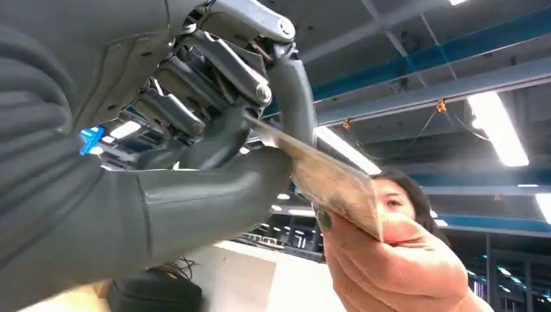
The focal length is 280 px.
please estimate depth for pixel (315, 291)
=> Roughly 17.0 inches
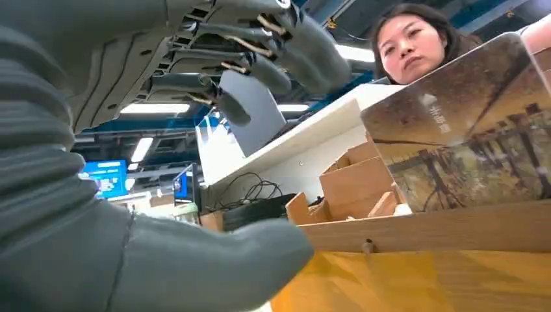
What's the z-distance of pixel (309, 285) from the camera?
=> Roughly 6.5 inches
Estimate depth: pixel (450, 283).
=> Roughly 3.9 inches
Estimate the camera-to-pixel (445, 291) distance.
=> Roughly 3.9 inches
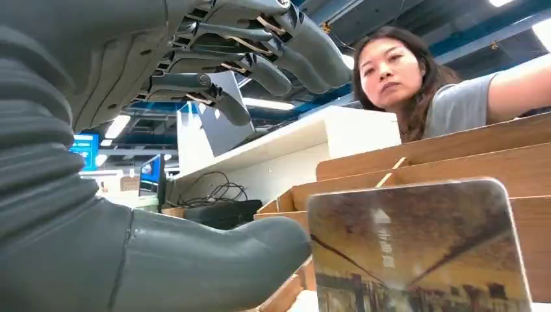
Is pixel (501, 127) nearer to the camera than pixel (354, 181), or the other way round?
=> Pixel (501, 127)
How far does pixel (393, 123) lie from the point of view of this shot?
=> Roughly 21.5 inches
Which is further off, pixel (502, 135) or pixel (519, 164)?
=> Pixel (502, 135)
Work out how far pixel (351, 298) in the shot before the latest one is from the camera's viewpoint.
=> Roughly 5.4 inches
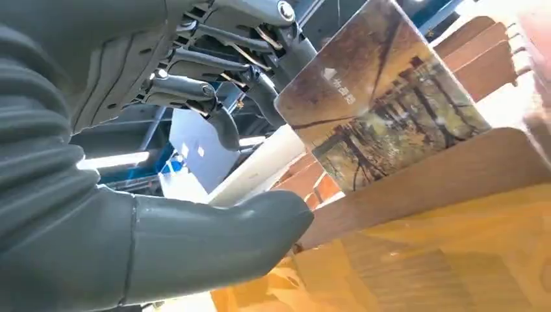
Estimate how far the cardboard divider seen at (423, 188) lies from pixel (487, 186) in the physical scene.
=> Roughly 0.6 inches
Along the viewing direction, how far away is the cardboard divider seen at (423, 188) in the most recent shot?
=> Roughly 3.4 inches
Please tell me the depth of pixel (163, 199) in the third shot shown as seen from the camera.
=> Roughly 42.8 inches
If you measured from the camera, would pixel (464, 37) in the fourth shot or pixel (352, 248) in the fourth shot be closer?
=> Pixel (352, 248) in the fourth shot
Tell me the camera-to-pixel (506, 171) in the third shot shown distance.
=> Roughly 5.7 inches
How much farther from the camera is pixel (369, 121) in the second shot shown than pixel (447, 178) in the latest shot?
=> 1.3 inches
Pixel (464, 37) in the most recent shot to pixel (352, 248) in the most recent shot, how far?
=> Roughly 6.5 inches
